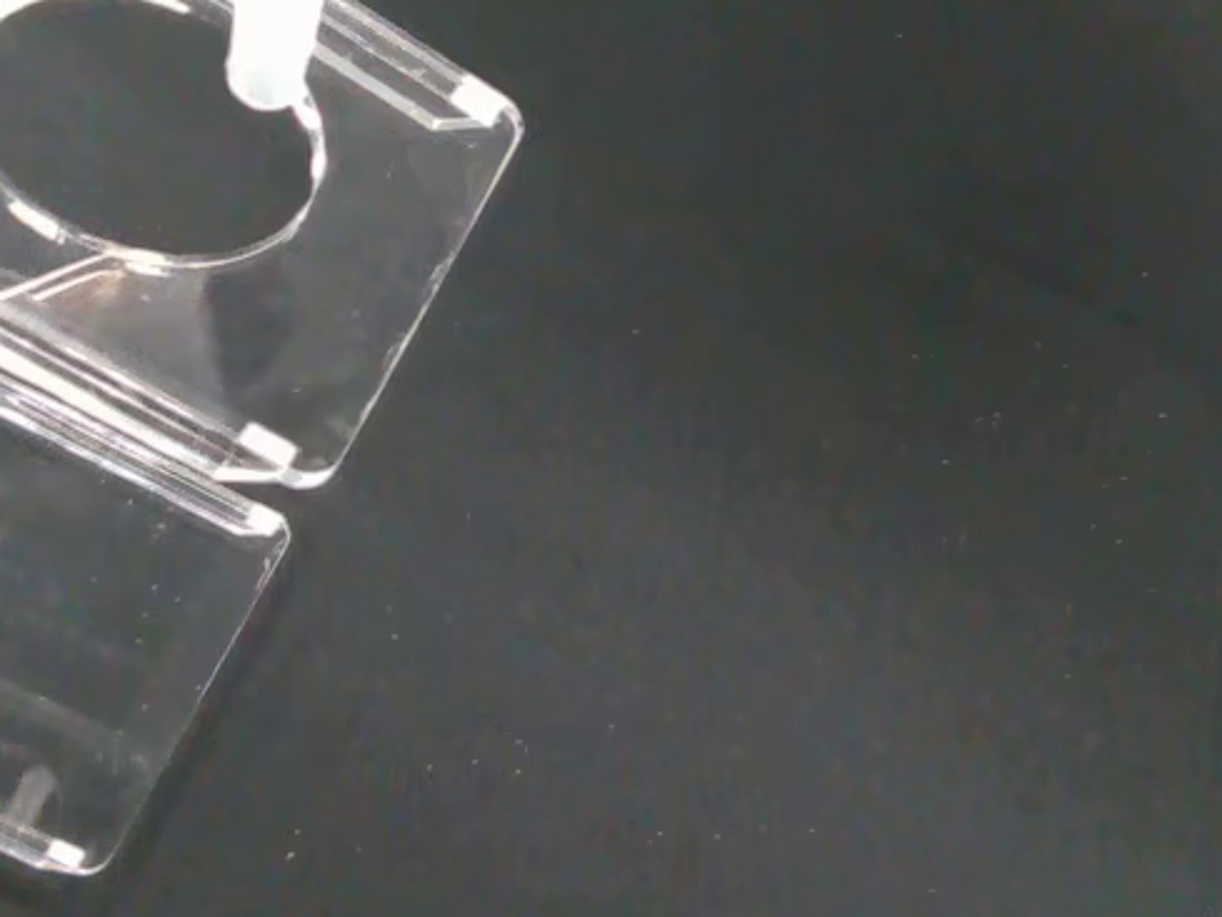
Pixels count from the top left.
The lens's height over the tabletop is 13.6 in.
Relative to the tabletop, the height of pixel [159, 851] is 0.0 in.
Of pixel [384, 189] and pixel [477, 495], pixel [384, 189] is higher.
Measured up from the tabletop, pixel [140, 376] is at 6.7 in.
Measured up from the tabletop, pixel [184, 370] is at 6.7 in.
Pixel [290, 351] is 6.7 in above the tabletop.
